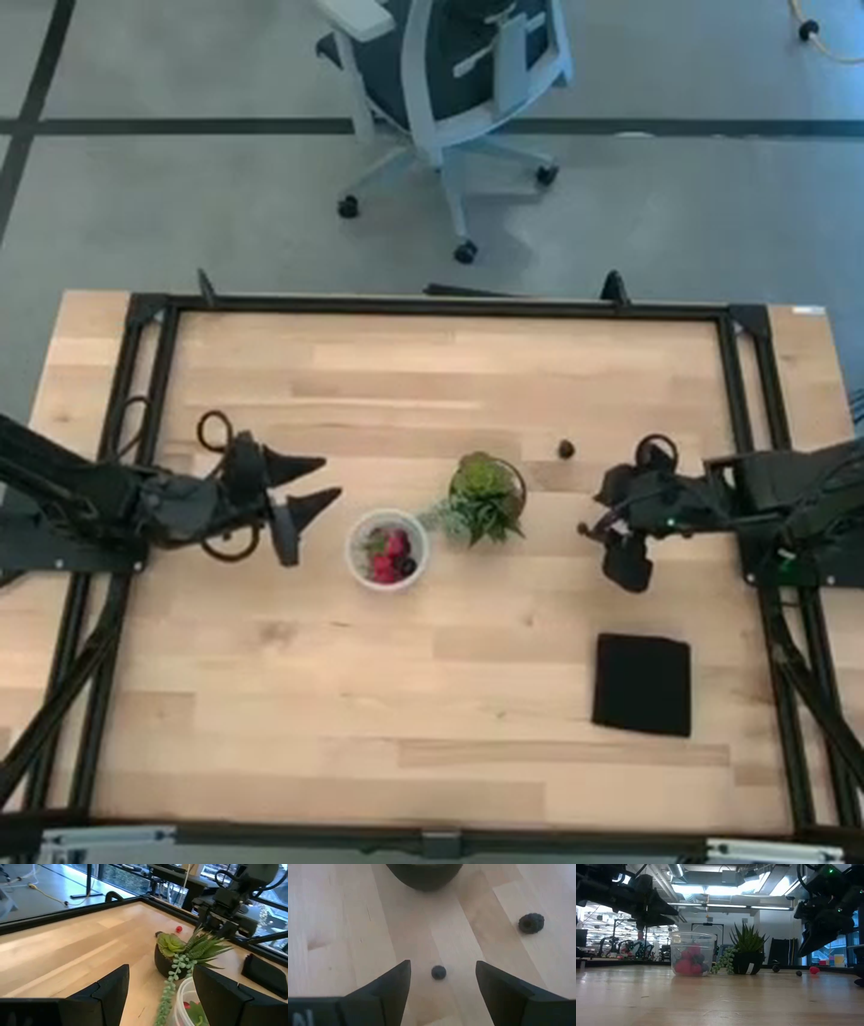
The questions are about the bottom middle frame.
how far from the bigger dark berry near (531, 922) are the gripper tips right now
11.8 centimeters, roughly.
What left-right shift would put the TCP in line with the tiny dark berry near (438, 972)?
Just about 0.3 centimeters left.
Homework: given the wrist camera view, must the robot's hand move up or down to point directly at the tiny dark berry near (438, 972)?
Direction: down.
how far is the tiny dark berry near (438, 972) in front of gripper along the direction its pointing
3.8 centimeters forward.
